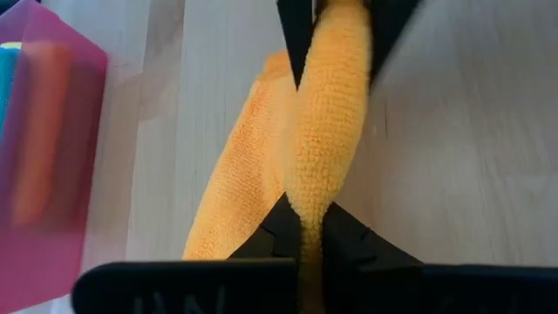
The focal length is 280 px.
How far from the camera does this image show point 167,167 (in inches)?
8.37

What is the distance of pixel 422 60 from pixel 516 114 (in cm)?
4.9

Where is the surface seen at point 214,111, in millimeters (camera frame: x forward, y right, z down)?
(202, -48, -35)

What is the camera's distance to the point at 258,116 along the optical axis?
160mm

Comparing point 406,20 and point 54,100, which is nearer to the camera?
point 406,20

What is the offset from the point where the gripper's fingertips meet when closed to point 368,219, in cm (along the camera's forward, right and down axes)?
(3.0, 3.3, 1.0)

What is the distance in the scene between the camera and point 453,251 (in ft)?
0.396

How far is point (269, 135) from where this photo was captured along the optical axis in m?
0.150

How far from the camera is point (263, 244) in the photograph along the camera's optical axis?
0.066 meters

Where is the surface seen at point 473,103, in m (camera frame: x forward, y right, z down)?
(0.129, 0.089, -0.026)

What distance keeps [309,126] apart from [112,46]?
0.940 feet

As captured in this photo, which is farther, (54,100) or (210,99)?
(54,100)

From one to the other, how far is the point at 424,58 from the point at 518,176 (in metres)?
0.069

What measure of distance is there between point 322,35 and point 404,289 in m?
0.083

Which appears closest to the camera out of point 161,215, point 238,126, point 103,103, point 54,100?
point 238,126

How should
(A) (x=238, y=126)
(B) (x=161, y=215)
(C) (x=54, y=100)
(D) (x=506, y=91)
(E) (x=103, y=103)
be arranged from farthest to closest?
1. (E) (x=103, y=103)
2. (C) (x=54, y=100)
3. (B) (x=161, y=215)
4. (A) (x=238, y=126)
5. (D) (x=506, y=91)

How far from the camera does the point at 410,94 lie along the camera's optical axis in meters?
0.143

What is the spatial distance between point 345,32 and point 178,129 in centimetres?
15.9

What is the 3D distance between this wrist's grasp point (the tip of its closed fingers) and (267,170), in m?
0.041

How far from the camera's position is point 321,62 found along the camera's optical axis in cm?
9.5

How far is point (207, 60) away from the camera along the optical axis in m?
0.217

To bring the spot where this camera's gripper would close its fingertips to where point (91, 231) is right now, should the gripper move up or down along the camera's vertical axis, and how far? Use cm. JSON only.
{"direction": "down", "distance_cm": 4.2}

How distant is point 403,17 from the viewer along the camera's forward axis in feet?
0.291

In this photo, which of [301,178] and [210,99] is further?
[210,99]

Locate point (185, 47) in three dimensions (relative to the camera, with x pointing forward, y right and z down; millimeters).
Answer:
(233, -80, -93)

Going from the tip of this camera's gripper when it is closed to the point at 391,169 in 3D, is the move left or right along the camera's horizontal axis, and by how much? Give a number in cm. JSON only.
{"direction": "right", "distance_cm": 4.5}
